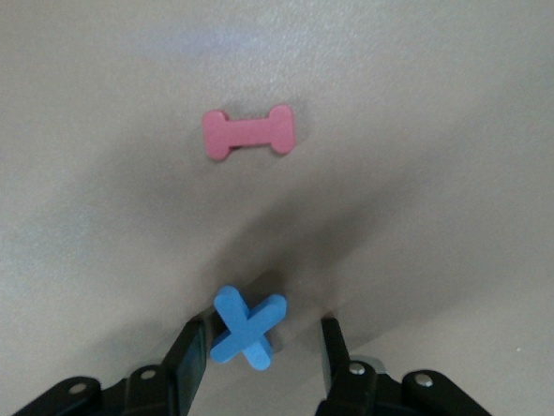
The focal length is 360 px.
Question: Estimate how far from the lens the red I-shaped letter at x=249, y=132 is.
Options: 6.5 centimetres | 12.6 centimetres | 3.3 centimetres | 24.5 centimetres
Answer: 12.6 centimetres

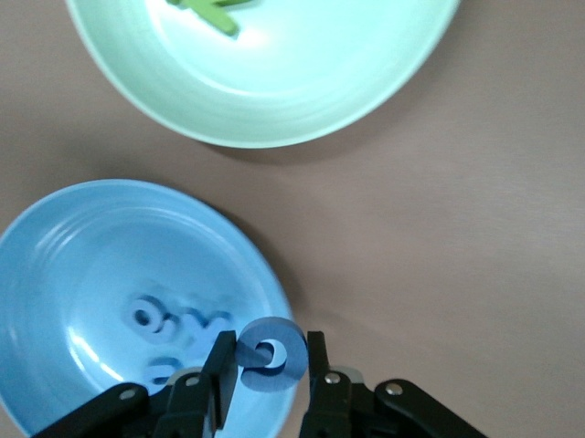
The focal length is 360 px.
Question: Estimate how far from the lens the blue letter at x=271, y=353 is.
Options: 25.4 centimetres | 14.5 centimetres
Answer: 14.5 centimetres

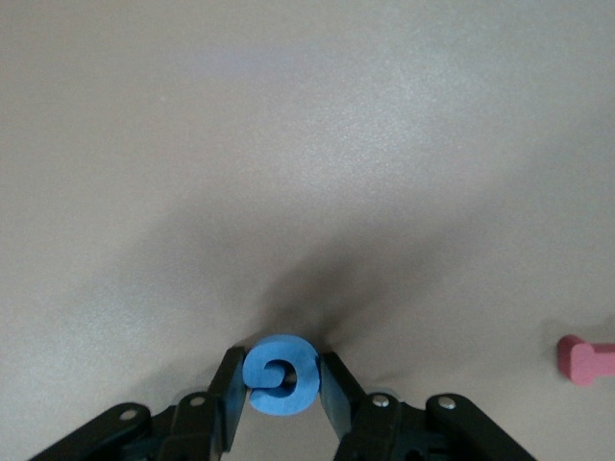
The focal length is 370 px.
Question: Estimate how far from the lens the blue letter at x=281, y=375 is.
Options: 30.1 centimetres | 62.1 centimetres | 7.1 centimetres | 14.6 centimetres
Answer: 14.6 centimetres

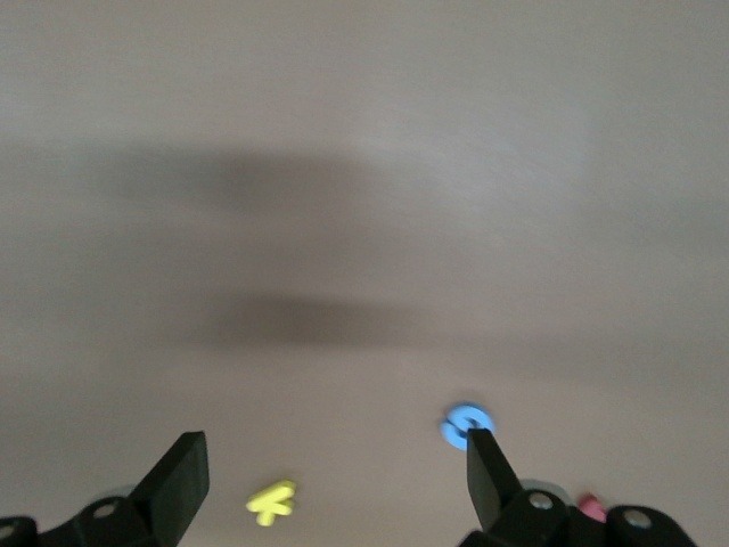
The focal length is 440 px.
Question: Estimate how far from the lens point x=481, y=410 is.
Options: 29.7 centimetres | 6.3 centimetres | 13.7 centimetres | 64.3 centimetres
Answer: 29.7 centimetres

